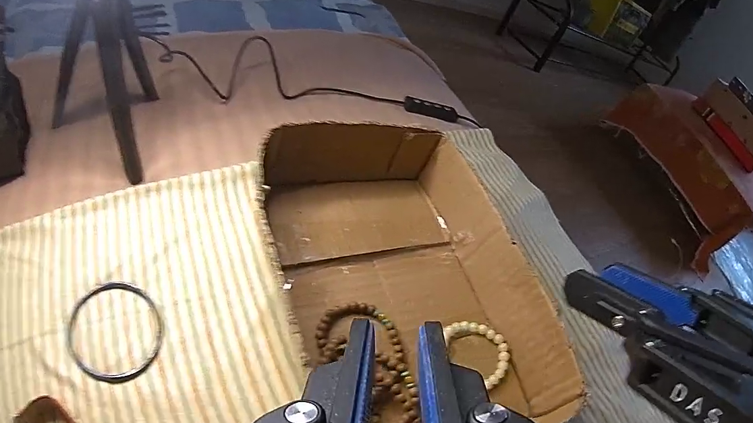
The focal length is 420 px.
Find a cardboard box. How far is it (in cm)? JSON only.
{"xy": [382, 217], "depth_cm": 35.5}
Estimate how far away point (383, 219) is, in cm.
35.3
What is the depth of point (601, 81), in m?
2.067
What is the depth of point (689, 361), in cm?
10.9
